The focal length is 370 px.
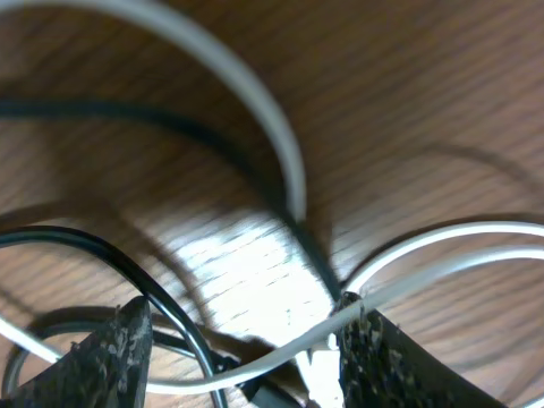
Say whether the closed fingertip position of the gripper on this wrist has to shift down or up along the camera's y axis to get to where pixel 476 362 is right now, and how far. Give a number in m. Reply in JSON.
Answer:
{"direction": "down", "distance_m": 0.020}

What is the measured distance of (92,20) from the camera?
0.08 m

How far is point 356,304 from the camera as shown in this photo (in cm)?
9.3

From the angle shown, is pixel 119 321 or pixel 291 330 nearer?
pixel 119 321

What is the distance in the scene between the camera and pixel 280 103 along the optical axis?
8.8 cm

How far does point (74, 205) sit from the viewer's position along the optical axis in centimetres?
9.2

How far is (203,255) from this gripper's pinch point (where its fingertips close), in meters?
0.02

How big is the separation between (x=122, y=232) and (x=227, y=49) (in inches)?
2.15

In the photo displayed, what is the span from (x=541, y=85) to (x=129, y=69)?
98 millimetres

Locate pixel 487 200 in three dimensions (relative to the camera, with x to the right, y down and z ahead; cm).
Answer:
(5.9, -0.1, 10.6)

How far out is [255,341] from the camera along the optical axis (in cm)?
11.8

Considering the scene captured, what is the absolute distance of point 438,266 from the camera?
0.372 ft

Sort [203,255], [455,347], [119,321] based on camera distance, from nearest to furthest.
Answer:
[119,321] → [203,255] → [455,347]

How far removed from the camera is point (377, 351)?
0.240 feet

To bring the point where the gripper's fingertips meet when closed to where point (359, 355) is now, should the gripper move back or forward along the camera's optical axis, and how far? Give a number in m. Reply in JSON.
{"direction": "back", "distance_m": 0.020}

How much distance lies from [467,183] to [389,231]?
2.4 cm

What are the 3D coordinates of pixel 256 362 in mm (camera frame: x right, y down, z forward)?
(-5, 50, 115)

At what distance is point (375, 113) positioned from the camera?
92mm

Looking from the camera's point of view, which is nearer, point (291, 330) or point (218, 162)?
point (218, 162)

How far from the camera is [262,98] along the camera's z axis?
87mm

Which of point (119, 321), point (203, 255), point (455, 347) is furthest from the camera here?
point (455, 347)

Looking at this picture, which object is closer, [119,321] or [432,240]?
[119,321]

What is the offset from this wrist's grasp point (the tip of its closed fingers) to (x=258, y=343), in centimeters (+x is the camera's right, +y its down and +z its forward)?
(0.5, 1.1, 2.4)

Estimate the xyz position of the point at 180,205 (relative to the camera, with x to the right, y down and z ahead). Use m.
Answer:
(-0.024, 0.000, 0.096)

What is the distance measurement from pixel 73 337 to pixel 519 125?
139 mm

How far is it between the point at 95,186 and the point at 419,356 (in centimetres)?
8.1
